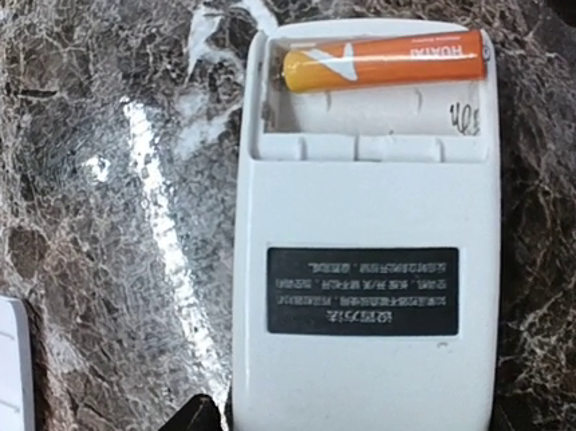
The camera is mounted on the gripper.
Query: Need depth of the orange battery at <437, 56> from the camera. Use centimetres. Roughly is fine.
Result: That's 9 centimetres.
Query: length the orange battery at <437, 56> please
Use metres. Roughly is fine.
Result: Probably 0.04 metres.
